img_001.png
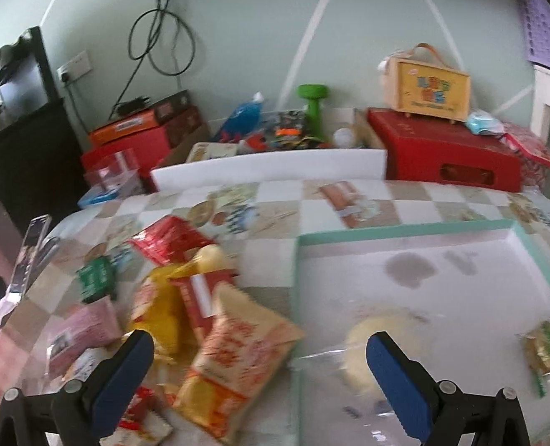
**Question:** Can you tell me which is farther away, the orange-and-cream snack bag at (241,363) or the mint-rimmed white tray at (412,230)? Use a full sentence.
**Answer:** Of the orange-and-cream snack bag at (241,363) and the mint-rimmed white tray at (412,230), the more remote from the camera is the mint-rimmed white tray.

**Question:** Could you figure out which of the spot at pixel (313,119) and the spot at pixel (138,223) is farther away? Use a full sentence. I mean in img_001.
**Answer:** Depth comparison of the spot at pixel (313,119) and the spot at pixel (138,223): the farther is the spot at pixel (313,119).

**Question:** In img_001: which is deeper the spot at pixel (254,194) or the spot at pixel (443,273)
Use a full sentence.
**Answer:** Looking at the spot at pixel (254,194) and the spot at pixel (443,273), the one further back is the spot at pixel (254,194).

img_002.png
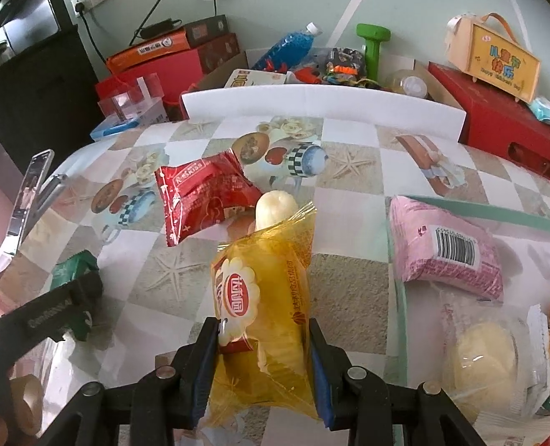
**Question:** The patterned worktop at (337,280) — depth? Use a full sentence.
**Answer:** From the viewpoint of this photo, the patterned worktop at (337,280) is 166 mm away.

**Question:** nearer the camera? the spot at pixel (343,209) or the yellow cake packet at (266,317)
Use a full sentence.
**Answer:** The spot at pixel (343,209) and the yellow cake packet at (266,317) differ in depth, and the closer of them is the yellow cake packet at (266,317).

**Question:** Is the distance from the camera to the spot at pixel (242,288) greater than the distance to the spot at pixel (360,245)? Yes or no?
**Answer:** no

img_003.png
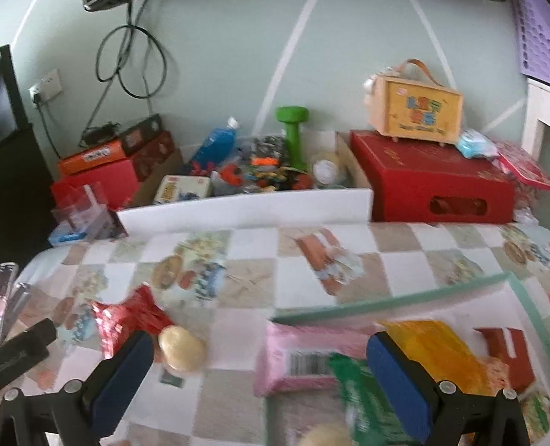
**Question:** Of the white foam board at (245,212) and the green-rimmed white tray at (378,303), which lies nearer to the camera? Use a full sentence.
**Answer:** Checking the white foam board at (245,212) against the green-rimmed white tray at (378,303), the one with less depth is the green-rimmed white tray.

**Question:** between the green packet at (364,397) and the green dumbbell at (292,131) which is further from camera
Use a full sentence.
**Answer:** Out of the green packet at (364,397) and the green dumbbell at (292,131), the one further from the camera is the green dumbbell.

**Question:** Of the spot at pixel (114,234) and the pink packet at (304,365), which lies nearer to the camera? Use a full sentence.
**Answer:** Between the spot at pixel (114,234) and the pink packet at (304,365), the one that comes first in depth is the pink packet at (304,365).

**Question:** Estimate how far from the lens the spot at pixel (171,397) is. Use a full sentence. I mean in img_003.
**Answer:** Seen from the camera, the spot at pixel (171,397) lies at a depth of 172 mm.

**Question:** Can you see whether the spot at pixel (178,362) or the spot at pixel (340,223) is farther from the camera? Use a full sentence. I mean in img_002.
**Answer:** Of the spot at pixel (178,362) and the spot at pixel (340,223), the more distant from the viewpoint is the spot at pixel (340,223).

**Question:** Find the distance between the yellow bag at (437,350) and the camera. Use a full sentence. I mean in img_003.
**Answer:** The yellow bag at (437,350) appears at a camera distance of 127 mm.

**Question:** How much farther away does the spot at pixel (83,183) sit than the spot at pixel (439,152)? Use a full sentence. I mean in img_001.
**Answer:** The spot at pixel (83,183) is more remote from the camera than the spot at pixel (439,152) by 183 mm.

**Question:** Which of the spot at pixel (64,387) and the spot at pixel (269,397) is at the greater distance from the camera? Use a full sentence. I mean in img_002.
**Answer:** Of the spot at pixel (64,387) and the spot at pixel (269,397), the camera is farther from the spot at pixel (64,387).

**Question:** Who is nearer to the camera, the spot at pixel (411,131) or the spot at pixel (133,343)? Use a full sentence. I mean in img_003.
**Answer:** Depth-wise, of the spot at pixel (411,131) and the spot at pixel (133,343), the nearer is the spot at pixel (133,343).

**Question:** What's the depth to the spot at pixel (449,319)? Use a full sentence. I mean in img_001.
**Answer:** The distance from the camera to the spot at pixel (449,319) comes out to 175 mm.

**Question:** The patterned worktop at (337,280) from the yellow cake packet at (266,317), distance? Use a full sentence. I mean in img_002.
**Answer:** A string stretched from the patterned worktop at (337,280) to the yellow cake packet at (266,317) would measure 81 mm.

